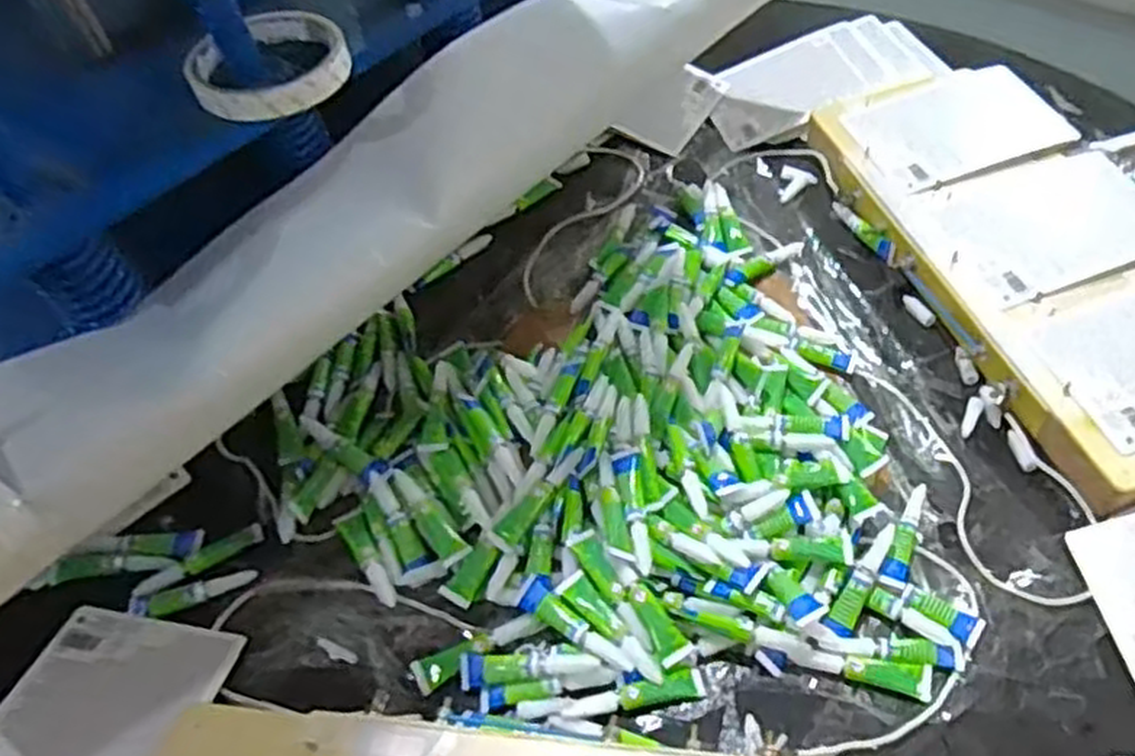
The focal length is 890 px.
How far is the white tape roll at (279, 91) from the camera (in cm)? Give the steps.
Opposite edges: (189, 89), (346, 40)
Real span: about 9.5 cm
Span in pixels = sqrt((346 - 189)^2 + (89 - 40)^2) = 164 px
Depth = focal length * real span / span in pixels = 890 * 9.5 / 164 = 51.6 cm
